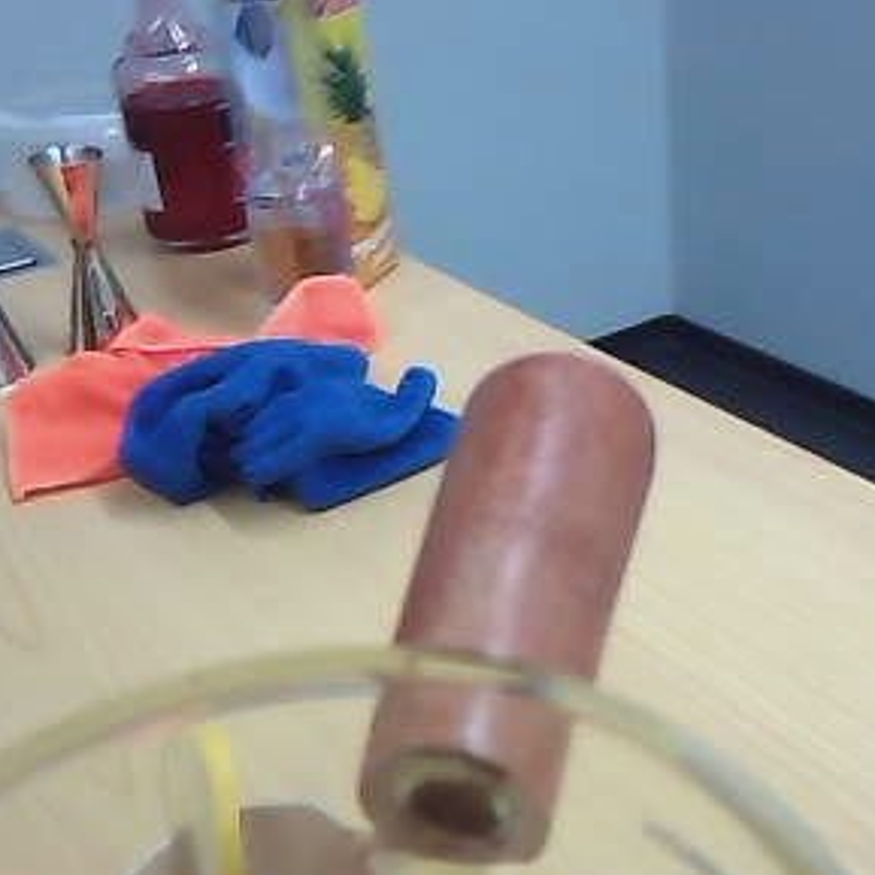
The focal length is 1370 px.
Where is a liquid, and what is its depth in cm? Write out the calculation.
Location: (174, 119)
Edge pixels: (169, 79), (199, 249)
Span in pixels = √((199 − 169)² + (249 − 79)²) = 173 px
Actual span ≈ 12.5 cm
Depth = focal length × actual span ÷ span in pixels = 1370 × 12.5 ÷ 173 = 99.0 cm
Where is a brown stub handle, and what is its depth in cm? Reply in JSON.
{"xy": [543, 485], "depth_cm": 10.8}
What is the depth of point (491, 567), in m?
0.10
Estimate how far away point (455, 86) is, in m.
2.24
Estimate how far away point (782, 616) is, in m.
0.60
